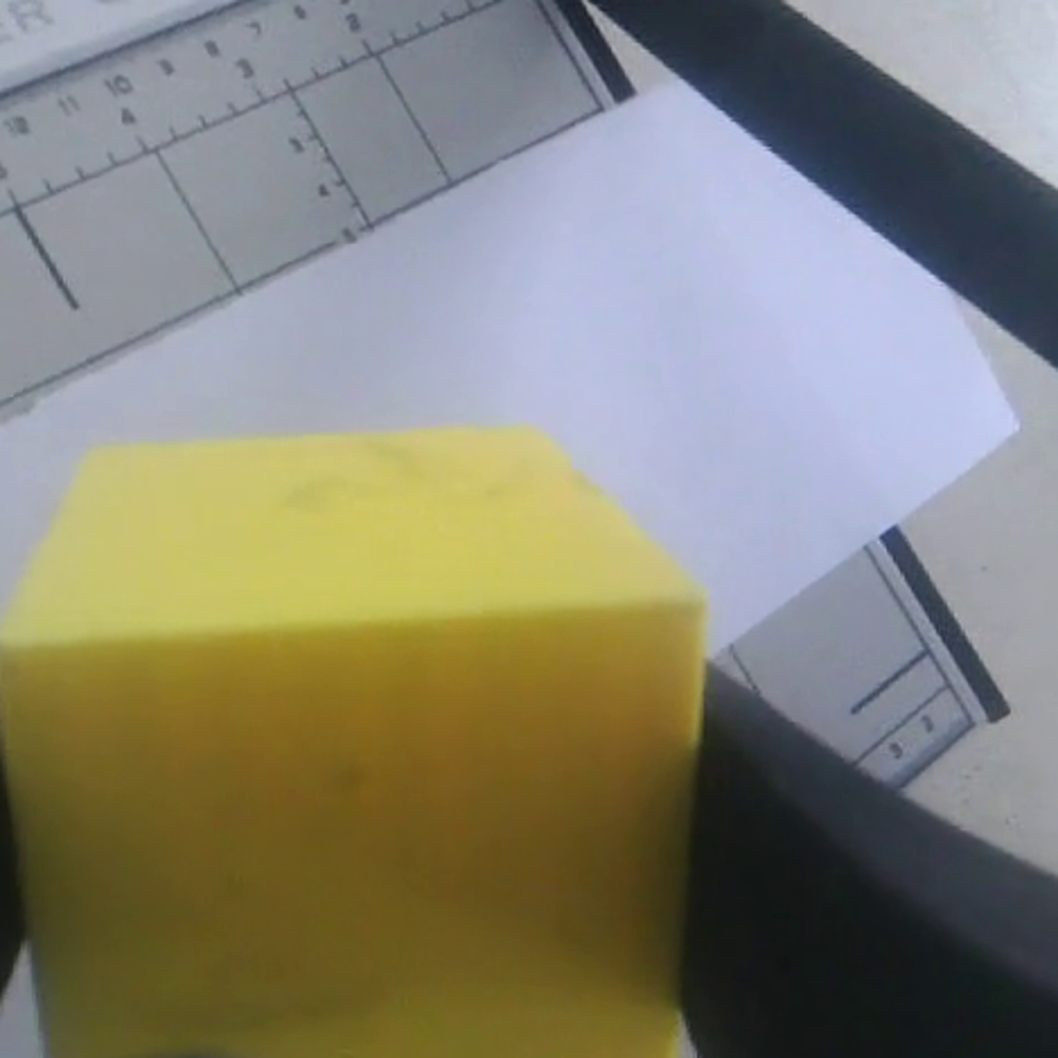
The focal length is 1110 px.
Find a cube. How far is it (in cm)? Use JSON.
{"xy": [353, 698], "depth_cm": 9.6}
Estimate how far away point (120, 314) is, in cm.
20.2
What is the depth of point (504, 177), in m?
0.228
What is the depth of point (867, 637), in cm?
23.3
